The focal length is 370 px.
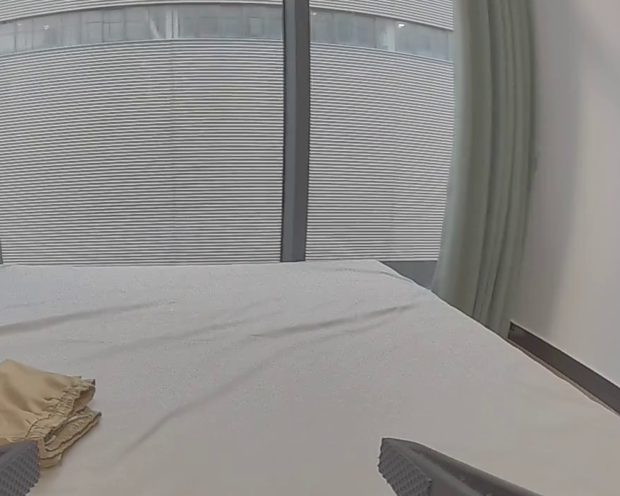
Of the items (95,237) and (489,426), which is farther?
(95,237)

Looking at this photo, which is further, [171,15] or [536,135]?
[536,135]

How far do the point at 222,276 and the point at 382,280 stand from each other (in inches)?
22.52

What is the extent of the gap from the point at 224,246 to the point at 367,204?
25.63 inches

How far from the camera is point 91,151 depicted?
51.83 inches

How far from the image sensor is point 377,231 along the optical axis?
5.479ft

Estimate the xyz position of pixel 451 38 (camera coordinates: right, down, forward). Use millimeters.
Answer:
(684, -932, 1565)

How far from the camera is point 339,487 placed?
1.410ft

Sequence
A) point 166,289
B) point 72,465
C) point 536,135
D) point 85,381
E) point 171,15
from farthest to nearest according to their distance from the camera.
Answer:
point 536,135, point 171,15, point 166,289, point 85,381, point 72,465

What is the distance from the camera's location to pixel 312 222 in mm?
1573

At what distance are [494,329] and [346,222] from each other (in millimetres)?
899

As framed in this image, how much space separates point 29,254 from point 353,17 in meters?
1.769

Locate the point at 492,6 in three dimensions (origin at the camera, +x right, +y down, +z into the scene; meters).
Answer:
(0.886, -1.069, 1.489)

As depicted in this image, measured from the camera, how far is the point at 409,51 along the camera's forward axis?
1.578 metres

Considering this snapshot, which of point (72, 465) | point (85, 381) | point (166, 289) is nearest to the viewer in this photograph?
point (72, 465)

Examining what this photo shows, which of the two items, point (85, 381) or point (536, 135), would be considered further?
point (536, 135)

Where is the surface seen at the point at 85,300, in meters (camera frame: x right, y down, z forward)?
(-0.643, 0.152, 0.923)

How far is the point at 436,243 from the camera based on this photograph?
1758 millimetres

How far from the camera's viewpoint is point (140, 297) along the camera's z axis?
1.005 metres

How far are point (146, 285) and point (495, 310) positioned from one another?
1.586 metres

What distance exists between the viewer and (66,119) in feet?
4.107

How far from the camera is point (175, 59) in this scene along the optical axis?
1368 millimetres

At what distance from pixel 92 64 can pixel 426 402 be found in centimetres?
162.3
